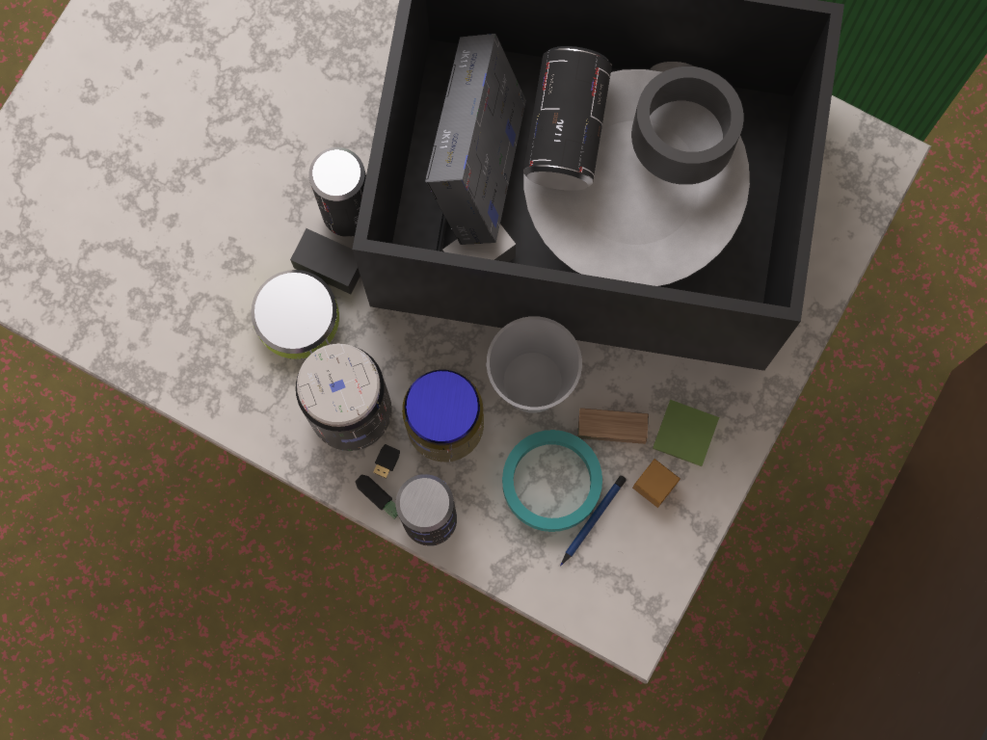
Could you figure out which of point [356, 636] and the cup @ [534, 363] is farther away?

point [356, 636]

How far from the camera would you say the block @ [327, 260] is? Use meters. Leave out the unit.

1.78

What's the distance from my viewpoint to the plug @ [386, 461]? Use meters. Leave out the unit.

1.76

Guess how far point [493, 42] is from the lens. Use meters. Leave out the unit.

1.74

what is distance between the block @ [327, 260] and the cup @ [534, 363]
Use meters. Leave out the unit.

0.23

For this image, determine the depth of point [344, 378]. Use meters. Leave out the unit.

1.64

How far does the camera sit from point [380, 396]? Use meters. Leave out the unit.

1.66

